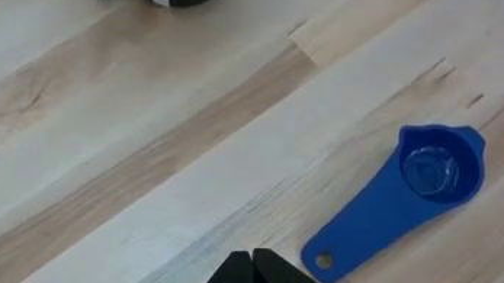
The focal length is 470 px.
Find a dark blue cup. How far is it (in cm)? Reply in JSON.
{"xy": [398, 196], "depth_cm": 28.4}
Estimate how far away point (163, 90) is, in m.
0.331
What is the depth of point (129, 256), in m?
0.296
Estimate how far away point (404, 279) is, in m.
0.291
